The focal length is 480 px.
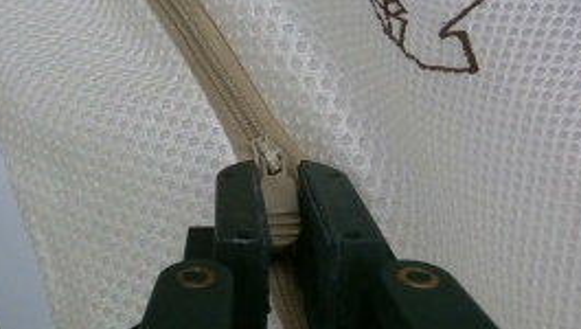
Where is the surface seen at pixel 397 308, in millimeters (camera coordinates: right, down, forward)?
(14, 19, 65)

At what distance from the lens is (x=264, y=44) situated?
11.2cm

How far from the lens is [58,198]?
0.121 meters

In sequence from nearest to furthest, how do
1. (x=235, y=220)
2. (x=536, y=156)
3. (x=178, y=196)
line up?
(x=235, y=220) → (x=178, y=196) → (x=536, y=156)

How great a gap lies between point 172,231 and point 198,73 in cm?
4.0

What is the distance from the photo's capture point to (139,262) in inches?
4.29

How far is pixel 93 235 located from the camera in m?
0.114

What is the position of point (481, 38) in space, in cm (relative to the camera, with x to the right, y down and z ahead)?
(6.1, -4.1, 16.1)

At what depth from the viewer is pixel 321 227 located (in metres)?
0.081

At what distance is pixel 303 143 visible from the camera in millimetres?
110

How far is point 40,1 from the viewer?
0.495 feet

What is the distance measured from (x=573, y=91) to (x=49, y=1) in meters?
0.166

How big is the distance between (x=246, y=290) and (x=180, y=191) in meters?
0.041

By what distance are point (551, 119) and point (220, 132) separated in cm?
10.2

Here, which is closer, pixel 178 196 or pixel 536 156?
pixel 178 196

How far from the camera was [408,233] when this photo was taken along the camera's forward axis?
0.117 metres

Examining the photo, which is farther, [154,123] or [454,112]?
[454,112]

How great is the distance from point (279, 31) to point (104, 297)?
2.97 inches

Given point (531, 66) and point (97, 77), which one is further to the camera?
point (531, 66)

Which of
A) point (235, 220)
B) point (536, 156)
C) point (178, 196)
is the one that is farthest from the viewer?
point (536, 156)

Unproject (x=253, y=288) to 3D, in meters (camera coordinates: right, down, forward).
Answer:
(-0.006, 0.020, 0.076)

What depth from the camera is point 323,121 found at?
0.355ft

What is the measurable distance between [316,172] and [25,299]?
0.446 feet
